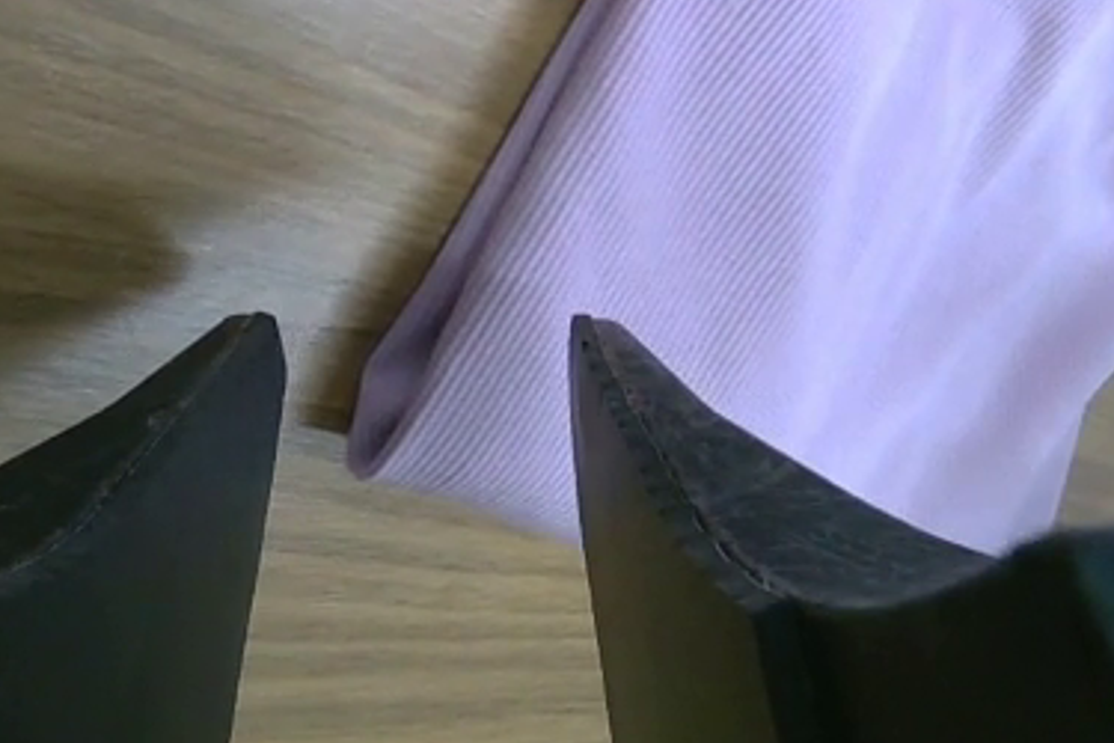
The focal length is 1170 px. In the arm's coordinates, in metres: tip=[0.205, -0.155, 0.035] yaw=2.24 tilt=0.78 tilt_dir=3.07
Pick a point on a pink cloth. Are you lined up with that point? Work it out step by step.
Pink cloth: pixel (931, 57)
Spot straight below the gripper: (321, 272)
Error right in the picture ≈ 0.120 m
Error up in the picture ≈ 0.020 m
Picture right, in the arm's axes = (cos(yaw), sin(yaw)) = (cos(2.24), sin(2.24)) = (-0.620, 0.784)
Picture up, in the arm's axes = (-sin(yaw), cos(yaw)) = (-0.784, -0.620)
Move = error right · picture right + error up · picture up = 0.120 · (-0.620, 0.784) + 0.020 · (-0.784, -0.620) = (-0.090, 0.082) m
Target = tip + move = (0.205, -0.155) + (-0.090, 0.082) = (0.115, -0.073) m
Length of the move = √((-0.090)² + 0.082²) = 0.122 m
Lined up (within 0.02 m)? 0.122 ≥ 0.02, so no
